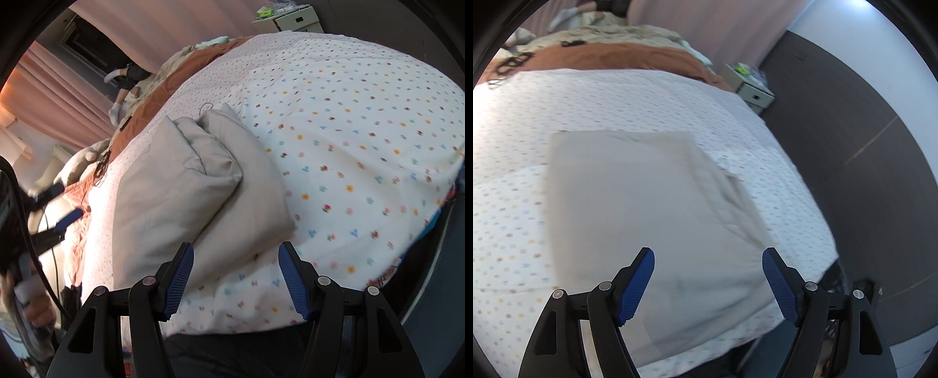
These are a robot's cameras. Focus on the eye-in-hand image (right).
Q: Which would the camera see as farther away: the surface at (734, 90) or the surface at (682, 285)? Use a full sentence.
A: Of the surface at (734, 90) and the surface at (682, 285), the more distant from the viewpoint is the surface at (734, 90).
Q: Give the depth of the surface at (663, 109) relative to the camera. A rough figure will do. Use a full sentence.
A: From the viewpoint of this photo, the surface at (663, 109) is 17 inches away.
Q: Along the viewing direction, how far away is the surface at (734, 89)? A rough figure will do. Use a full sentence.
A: Relative to the camera, the surface at (734, 89) sits at a depth of 49 inches.
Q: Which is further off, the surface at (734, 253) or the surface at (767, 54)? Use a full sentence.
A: Between the surface at (734, 253) and the surface at (767, 54), the object deeper in the scene is the surface at (767, 54).
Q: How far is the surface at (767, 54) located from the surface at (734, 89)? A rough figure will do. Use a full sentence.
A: The distance from the surface at (767, 54) to the surface at (734, 89) is 26 inches.
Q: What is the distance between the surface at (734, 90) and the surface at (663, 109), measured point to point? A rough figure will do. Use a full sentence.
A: The estimated distance from the surface at (663, 109) to the surface at (734, 90) is 44 inches.
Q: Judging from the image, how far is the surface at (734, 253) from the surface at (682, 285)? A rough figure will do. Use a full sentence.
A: The Euclidean distance from the surface at (734, 253) to the surface at (682, 285) measures 4 inches.
